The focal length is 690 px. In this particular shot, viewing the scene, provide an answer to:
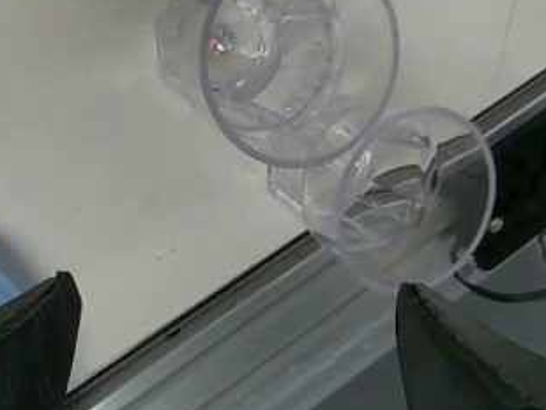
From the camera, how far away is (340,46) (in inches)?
14.24

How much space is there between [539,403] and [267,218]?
29.3 cm

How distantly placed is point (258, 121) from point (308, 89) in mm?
32

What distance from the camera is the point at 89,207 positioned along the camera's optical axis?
328 mm

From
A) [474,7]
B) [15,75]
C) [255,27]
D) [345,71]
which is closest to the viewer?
[15,75]

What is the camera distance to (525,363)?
0.10 metres

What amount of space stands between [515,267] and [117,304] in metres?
0.27

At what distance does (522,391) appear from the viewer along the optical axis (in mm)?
85

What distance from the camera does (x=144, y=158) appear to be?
1.094 feet

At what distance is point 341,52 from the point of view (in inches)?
14.30

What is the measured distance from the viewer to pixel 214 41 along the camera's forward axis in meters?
0.33

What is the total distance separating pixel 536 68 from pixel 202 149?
0.722 feet

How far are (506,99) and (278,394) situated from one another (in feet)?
0.74

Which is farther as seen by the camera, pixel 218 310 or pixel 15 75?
pixel 218 310

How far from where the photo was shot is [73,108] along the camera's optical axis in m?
0.31

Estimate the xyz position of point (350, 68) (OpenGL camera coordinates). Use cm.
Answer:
(4.1, 7.3, -36.8)

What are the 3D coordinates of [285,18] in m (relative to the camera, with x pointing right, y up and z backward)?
(0.006, 0.093, -0.345)

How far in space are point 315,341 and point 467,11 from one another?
0.682 feet

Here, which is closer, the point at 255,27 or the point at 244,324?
the point at 255,27

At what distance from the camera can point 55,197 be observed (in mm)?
320

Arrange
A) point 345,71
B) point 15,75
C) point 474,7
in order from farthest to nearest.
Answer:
point 474,7, point 345,71, point 15,75

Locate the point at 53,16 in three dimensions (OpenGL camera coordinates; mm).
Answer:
(-95, 82, -299)

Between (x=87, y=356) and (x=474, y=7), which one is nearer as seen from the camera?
(x=87, y=356)
